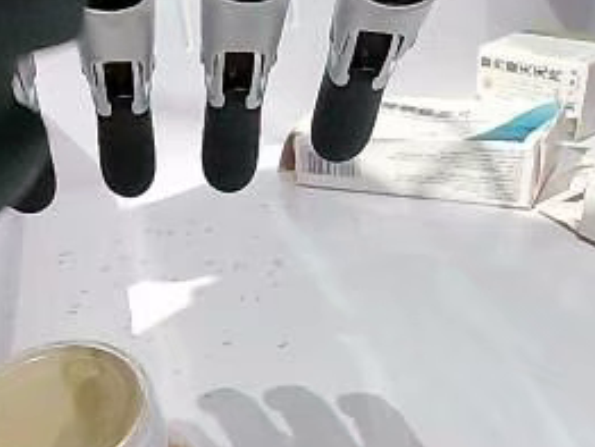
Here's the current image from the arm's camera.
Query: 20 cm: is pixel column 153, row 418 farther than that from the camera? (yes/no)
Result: No.
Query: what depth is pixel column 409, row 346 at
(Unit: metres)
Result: 0.276
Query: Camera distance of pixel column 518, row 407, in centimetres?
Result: 24.3
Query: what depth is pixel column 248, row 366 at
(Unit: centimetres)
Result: 27.2
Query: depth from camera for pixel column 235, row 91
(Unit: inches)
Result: 5.7
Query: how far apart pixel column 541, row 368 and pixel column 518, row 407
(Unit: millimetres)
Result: 22
